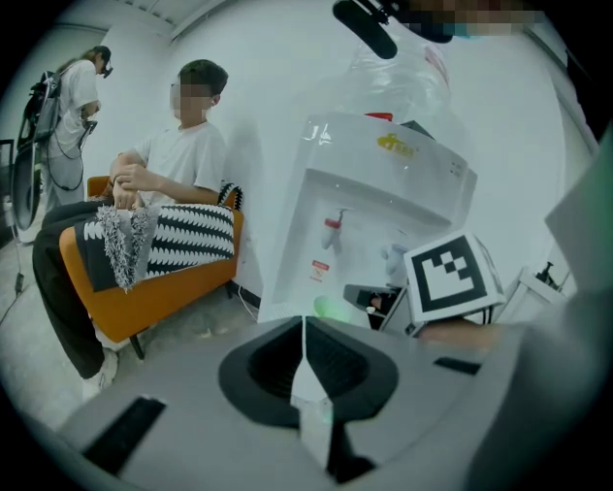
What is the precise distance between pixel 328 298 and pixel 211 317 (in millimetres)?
692

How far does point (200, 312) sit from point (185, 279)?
1.018 feet

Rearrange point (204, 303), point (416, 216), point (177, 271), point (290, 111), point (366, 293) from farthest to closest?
point (204, 303) → point (290, 111) → point (177, 271) → point (416, 216) → point (366, 293)

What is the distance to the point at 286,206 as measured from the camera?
25.1 centimetres

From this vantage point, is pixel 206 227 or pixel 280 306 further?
pixel 206 227

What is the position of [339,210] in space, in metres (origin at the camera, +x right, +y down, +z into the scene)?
(0.058, -0.062, 0.248)

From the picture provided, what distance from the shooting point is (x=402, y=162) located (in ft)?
0.557

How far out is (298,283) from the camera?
0.306m

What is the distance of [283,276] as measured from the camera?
301 millimetres

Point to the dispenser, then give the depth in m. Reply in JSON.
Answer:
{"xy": [375, 201], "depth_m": 0.226}

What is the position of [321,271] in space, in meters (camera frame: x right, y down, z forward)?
(0.029, 0.051, 0.283)

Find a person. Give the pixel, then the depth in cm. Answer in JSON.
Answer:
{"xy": [180, 162], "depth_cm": 40.3}

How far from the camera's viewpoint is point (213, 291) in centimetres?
75.2

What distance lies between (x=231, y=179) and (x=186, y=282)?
0.515 m

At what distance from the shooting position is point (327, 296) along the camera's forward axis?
0.954 feet

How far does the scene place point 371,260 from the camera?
0.250 meters

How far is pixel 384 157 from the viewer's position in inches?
6.93

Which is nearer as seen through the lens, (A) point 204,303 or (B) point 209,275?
(B) point 209,275

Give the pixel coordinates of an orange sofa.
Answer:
(150, 289)

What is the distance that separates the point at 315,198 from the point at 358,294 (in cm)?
17.2
